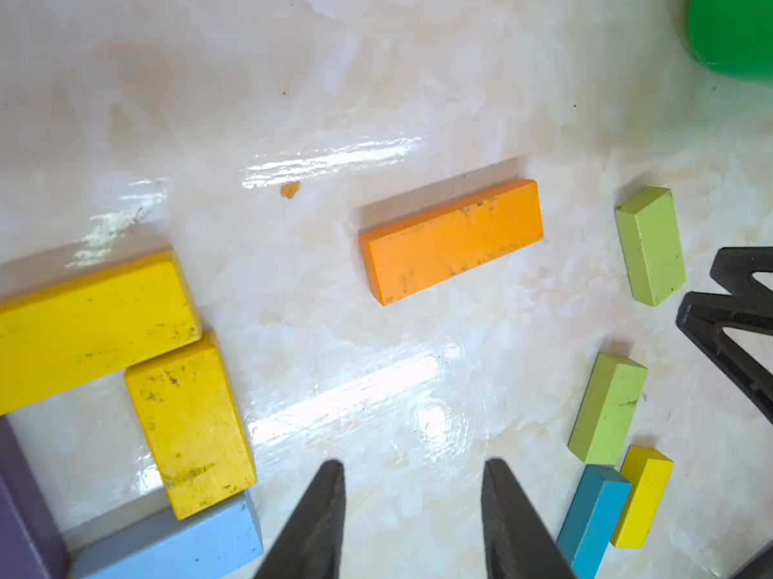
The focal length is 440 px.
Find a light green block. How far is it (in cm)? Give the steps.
Pixel: (647, 214)
Endpoints: (641, 190), (661, 302)
Span in pixels = √((661 − 641)² + (302 − 190)²) = 114 px
True span ≈ 6.4 cm
Depth = focal length × true span ÷ span in pixels = 440 × 6.4 ÷ 114 = 24.7 cm
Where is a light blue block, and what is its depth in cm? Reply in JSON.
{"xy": [149, 566], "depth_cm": 16.0}
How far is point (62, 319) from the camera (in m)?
0.135
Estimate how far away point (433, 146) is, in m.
0.193
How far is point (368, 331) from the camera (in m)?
0.197
